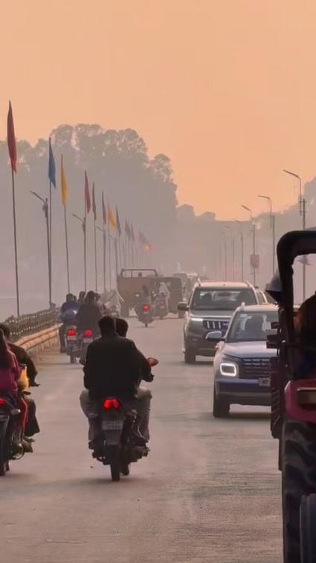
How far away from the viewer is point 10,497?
1902 centimetres

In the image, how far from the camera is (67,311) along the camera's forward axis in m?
53.1

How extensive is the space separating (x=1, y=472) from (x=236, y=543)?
7046mm

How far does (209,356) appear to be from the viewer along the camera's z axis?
2044 inches

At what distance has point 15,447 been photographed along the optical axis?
21.7 m

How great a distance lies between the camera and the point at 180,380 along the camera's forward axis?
42076 millimetres

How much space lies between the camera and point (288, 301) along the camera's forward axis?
1210 cm

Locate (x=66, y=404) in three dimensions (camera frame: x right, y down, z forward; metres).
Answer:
(-1.60, 2.15, 35.03)

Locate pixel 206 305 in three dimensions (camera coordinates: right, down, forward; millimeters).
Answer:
(1241, 620, 51311)

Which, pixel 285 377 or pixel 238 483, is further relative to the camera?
pixel 238 483

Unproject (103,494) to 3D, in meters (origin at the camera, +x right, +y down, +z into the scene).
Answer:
(-0.52, 2.04, 19.07)

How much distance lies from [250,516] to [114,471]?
3843mm

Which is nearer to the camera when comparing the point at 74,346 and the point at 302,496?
the point at 302,496

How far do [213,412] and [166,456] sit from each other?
24.7ft

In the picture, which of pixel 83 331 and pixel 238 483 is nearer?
pixel 238 483

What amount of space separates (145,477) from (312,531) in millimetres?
10011

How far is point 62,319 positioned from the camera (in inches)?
2107

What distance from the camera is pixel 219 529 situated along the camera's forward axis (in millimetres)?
15954

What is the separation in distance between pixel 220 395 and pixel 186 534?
48.1ft

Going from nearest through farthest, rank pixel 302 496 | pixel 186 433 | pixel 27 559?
pixel 302 496 < pixel 27 559 < pixel 186 433

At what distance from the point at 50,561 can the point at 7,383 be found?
759 cm

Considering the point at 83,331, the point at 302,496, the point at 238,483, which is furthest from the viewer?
the point at 83,331

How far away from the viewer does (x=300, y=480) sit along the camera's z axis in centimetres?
1159
